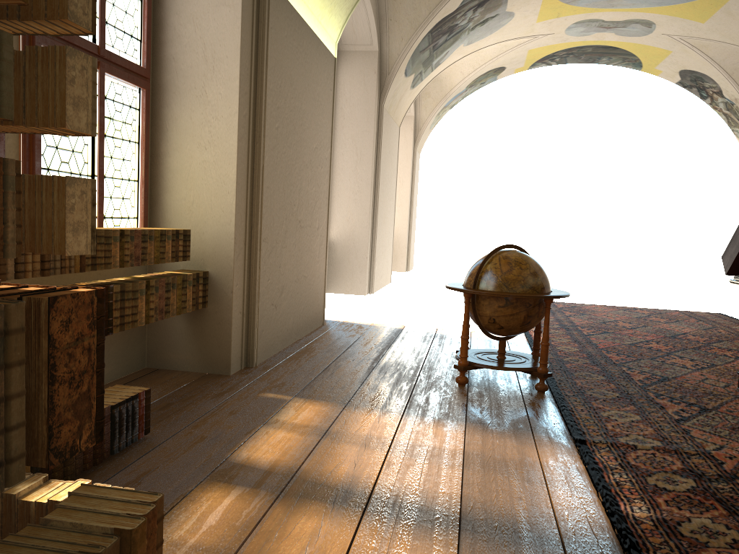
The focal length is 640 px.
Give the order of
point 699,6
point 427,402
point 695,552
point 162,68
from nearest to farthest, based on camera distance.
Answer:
point 695,552, point 427,402, point 162,68, point 699,6

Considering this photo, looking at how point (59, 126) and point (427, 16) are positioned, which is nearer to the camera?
point (59, 126)

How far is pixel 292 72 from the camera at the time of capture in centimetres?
742

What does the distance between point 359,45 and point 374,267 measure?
15.6ft

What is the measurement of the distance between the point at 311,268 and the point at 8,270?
546cm

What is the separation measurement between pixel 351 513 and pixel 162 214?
3975 mm

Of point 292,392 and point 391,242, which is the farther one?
point 391,242

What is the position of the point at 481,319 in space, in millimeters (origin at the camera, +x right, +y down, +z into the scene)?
(1139, 299, 6492)

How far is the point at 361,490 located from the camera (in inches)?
149

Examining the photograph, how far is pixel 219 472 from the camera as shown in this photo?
3.95 m

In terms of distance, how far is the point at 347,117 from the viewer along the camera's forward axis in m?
13.8

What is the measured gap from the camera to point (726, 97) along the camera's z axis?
2016cm

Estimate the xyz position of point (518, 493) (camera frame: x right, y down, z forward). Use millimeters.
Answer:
(903, 1232, 3878)

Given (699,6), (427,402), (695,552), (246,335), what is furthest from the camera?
(699,6)

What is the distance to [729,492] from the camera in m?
4.00

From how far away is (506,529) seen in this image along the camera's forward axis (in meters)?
3.40

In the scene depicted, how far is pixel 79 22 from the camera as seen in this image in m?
2.13

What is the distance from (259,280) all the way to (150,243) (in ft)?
5.67

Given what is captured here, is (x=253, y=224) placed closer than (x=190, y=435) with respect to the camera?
No

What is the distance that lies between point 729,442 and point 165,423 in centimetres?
436

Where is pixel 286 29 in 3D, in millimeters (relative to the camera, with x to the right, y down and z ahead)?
(-917, -2893, 7102)

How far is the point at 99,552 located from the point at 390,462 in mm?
2587

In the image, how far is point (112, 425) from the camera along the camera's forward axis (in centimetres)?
401
